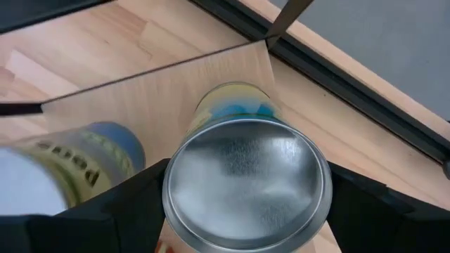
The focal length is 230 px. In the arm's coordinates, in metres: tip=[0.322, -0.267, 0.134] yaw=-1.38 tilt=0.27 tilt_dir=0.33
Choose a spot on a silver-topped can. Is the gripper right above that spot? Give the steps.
Silver-topped can: pixel (246, 184)
Going straight down, the gripper lands at: (245, 167)
Error right in the picture ≈ 0.000 m
Error up in the picture ≈ -0.004 m
Picture right, in the arm's axes = (cos(yaw), sin(yaw)) = (cos(-1.38), sin(-1.38)) = (0.190, -0.982)
Picture up, in the arm's axes = (-sin(yaw), cos(yaw)) = (0.982, 0.190)
Move = error right × picture right + error up × picture up = 0.000 × (0.190, -0.982) + (-0.004) × (0.982, 0.190) = (-0.004, -0.001) m
Goal = tip + move = (0.322, -0.267) + (-0.004, -0.001) = (0.318, -0.268) m
Distance to move = √((-0.004)² + (-0.001)²) = 0.004 m
Lined up (within 0.02 m)? 0.004 < 0.02, so yes
